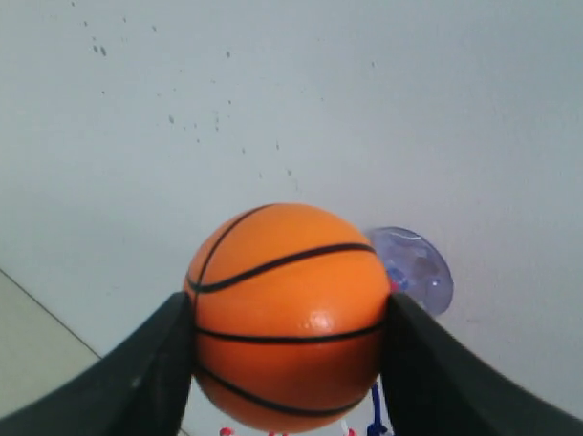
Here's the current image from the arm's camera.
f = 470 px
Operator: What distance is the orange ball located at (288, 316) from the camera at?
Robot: ~3.9 in
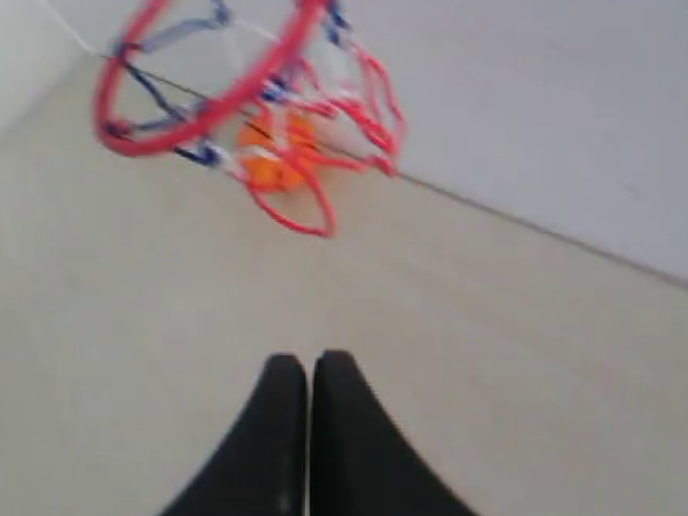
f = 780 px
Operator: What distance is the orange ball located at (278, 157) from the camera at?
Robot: ~21.9 in
